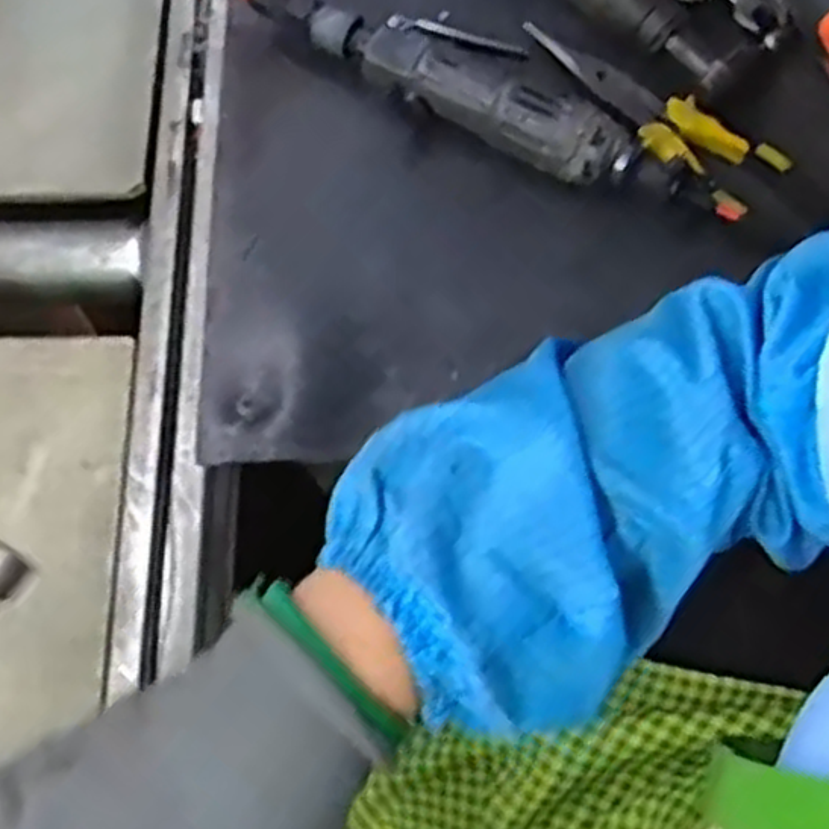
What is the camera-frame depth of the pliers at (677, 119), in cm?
55.9
